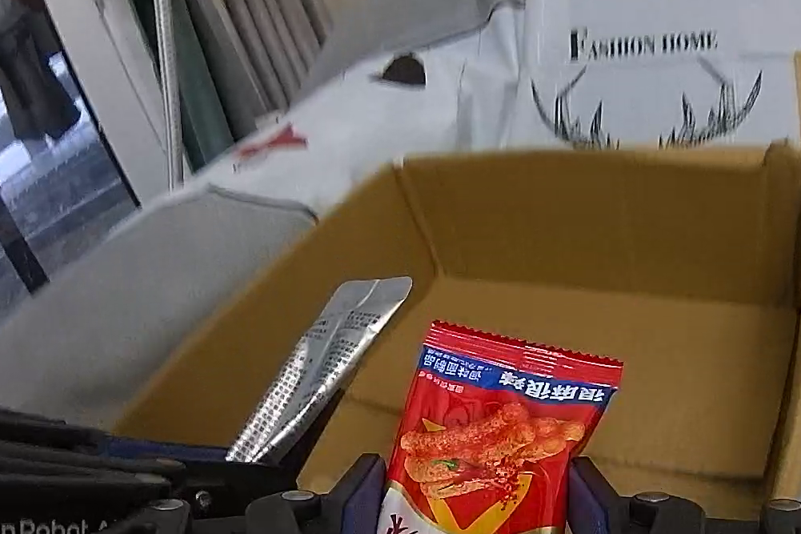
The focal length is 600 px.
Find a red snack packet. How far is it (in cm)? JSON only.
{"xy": [490, 471], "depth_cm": 13.8}
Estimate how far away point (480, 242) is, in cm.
41.4
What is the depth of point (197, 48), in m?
0.69
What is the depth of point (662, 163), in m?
0.31
